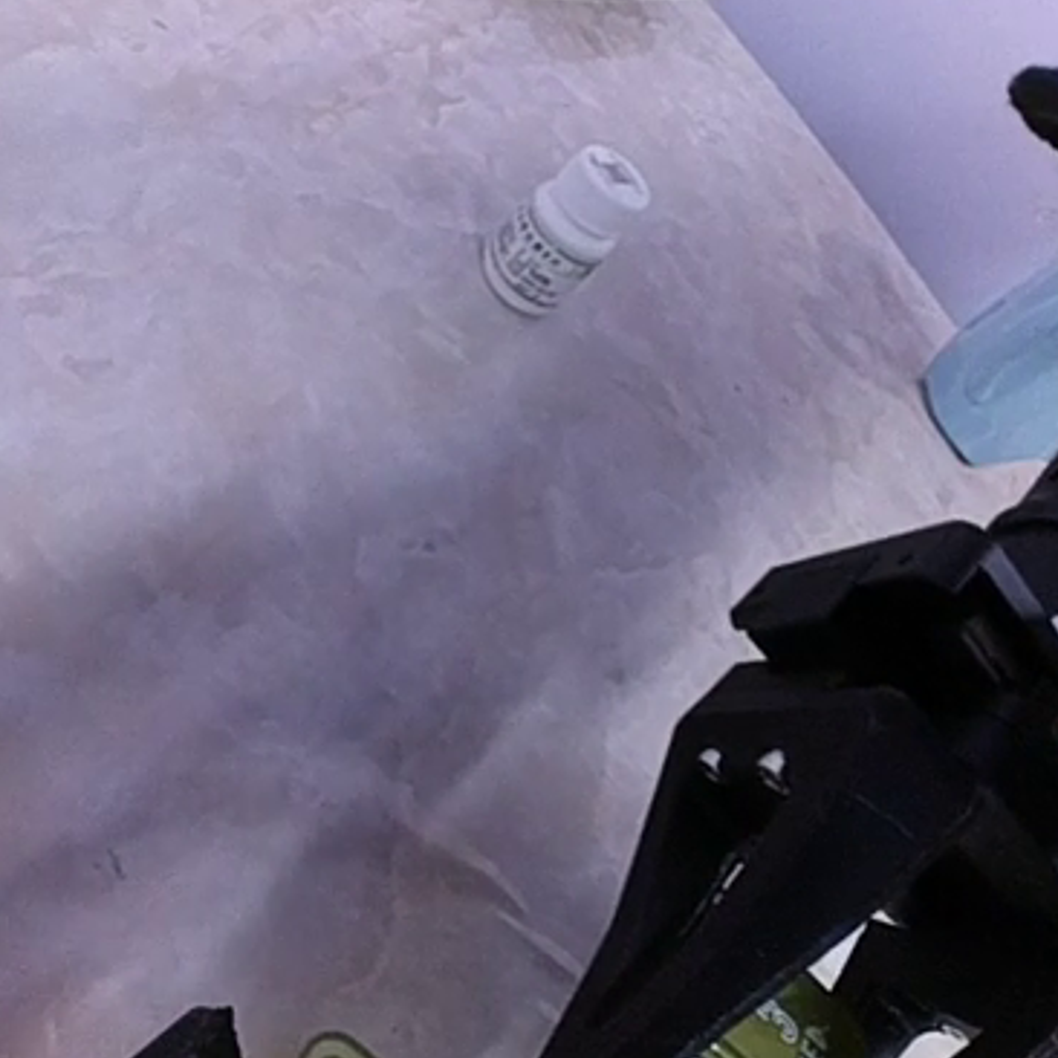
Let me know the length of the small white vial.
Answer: 56 millimeters
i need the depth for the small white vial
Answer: 282 millimeters
